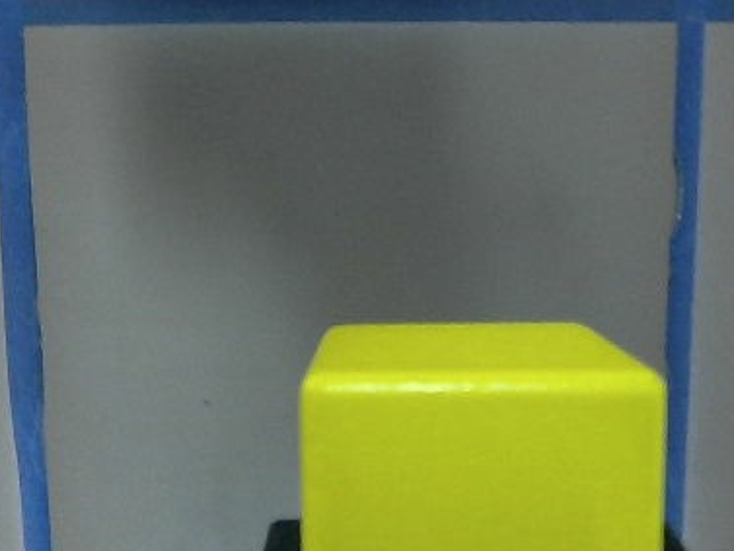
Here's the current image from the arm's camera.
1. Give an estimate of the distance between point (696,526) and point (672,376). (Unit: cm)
6.0
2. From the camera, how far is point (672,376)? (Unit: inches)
13.2
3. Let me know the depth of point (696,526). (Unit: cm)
34.3
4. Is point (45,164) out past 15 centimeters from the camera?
yes
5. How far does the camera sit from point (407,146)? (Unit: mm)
321
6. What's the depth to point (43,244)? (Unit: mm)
318
